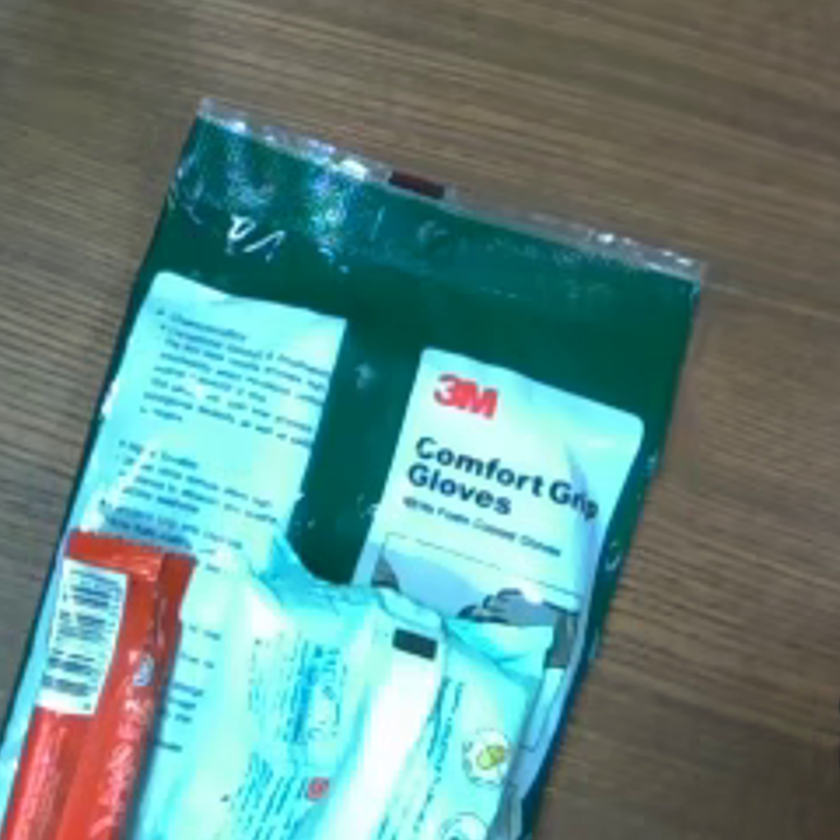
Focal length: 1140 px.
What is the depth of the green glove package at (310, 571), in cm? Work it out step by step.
Real size ≈ 13.6 cm
Endpoints: (76, 497), (590, 659)
Size in pixels = √((590 − 76)² + (659 − 497)²) = 539 px
Depth = focal length × real size ÷ size in pixels = 1140 × 13.6 ÷ 539 = 28.8 cm
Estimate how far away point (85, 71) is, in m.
0.313
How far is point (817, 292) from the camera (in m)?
0.308
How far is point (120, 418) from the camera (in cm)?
29.3
